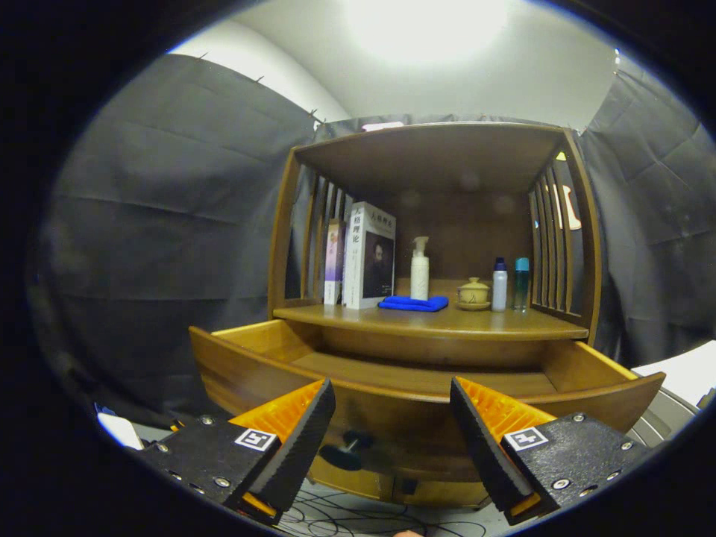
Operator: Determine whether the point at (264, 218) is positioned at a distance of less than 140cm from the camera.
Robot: Yep
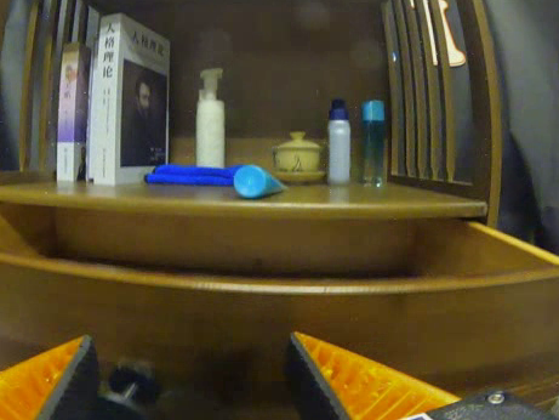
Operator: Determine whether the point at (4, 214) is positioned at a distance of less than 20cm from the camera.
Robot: Nope
